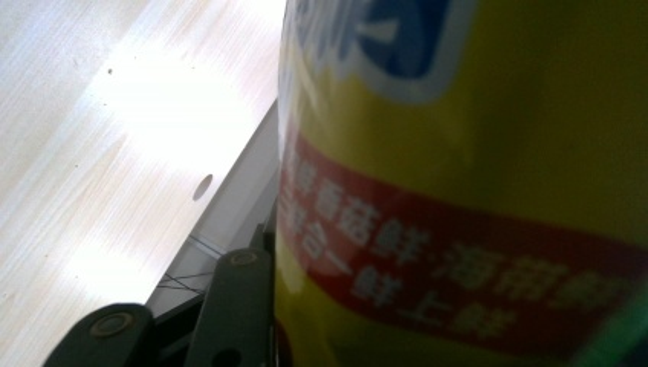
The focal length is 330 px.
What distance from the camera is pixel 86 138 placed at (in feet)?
0.808

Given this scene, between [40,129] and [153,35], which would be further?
[153,35]

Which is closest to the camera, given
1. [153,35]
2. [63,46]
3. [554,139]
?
[554,139]

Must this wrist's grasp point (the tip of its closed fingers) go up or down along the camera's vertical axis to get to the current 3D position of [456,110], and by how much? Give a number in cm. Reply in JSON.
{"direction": "up", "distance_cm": 1.7}

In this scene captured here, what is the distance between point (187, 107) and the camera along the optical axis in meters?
0.362

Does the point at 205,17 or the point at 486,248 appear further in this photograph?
the point at 205,17

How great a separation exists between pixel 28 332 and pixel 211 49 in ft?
1.153

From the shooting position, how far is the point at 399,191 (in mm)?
51

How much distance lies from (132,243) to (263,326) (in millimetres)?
468

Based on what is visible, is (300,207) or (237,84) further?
(237,84)

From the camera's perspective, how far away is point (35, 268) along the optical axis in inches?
11.37

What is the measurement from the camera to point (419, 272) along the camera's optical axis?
0.054 meters

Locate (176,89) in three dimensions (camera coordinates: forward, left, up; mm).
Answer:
(320, 142, 91)

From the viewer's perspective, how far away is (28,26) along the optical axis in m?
0.163

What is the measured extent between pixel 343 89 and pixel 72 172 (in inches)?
11.14

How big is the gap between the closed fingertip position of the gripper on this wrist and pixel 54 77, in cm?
19.6

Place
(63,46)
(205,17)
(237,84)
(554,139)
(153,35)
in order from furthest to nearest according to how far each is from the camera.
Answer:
(237,84)
(205,17)
(153,35)
(63,46)
(554,139)

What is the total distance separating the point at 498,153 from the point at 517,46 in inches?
0.56

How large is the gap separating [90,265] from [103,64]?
0.269m

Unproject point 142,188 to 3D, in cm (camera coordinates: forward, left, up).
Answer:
(38.3, 20.9, -0.6)

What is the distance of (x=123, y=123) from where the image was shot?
276 millimetres

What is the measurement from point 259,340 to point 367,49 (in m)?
0.054

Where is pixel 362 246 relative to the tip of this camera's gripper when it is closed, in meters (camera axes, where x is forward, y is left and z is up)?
(-0.057, 0.002, -0.004)

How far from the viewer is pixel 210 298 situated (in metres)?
0.072

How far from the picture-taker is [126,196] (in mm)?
360

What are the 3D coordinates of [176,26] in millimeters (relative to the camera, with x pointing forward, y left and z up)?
(262, 117, 124)

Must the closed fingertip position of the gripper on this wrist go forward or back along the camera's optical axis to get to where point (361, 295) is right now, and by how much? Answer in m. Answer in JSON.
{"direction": "back", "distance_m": 0.055}
